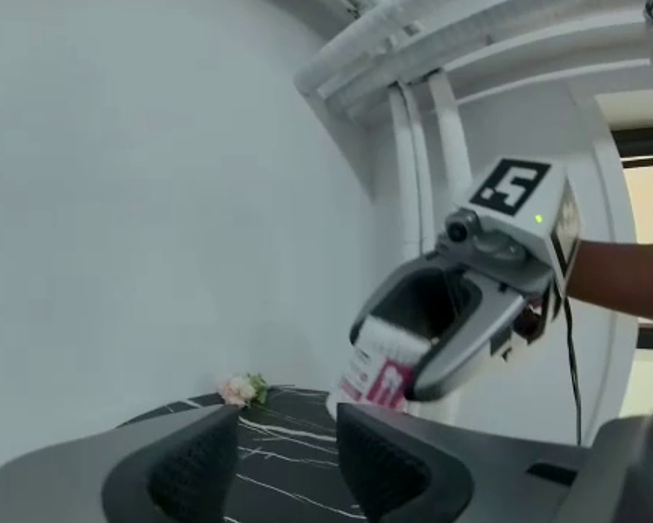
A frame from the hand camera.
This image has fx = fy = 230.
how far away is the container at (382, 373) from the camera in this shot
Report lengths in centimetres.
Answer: Roughly 13.6 centimetres
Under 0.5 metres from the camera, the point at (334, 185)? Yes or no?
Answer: No
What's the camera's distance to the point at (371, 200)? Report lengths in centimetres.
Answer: Roughly 133.0 centimetres
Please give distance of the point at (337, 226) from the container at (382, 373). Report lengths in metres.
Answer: Roughly 0.974 metres
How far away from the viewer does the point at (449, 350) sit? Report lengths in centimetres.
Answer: Roughly 12.1 centimetres
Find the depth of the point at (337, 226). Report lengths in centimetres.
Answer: Roughly 108.1 centimetres
